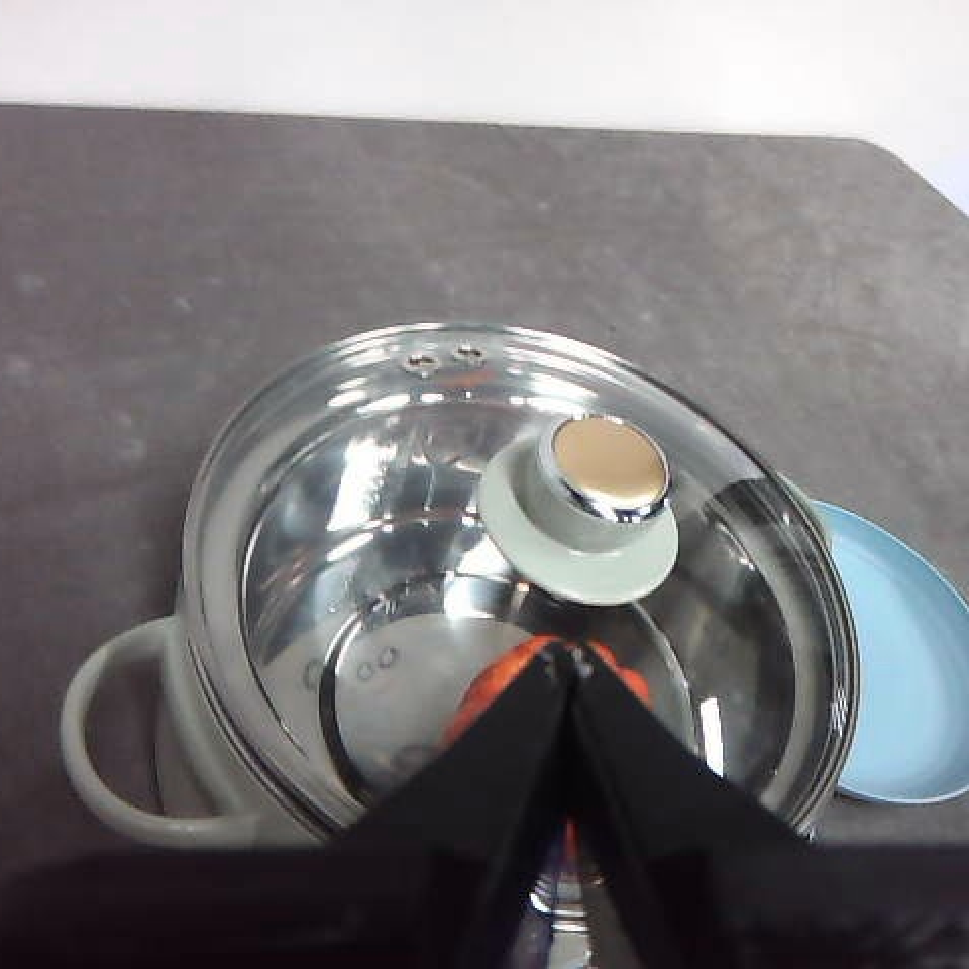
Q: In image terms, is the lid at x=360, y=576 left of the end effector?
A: yes
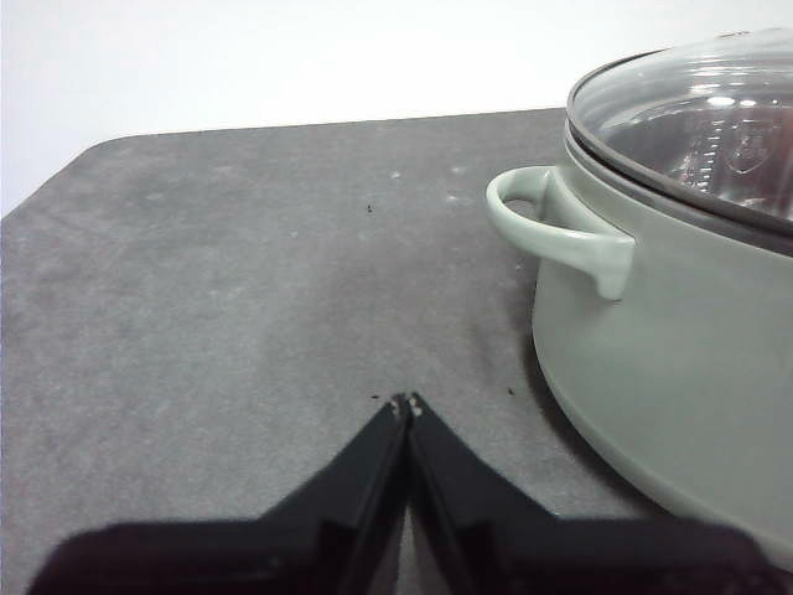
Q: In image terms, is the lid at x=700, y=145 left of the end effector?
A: no
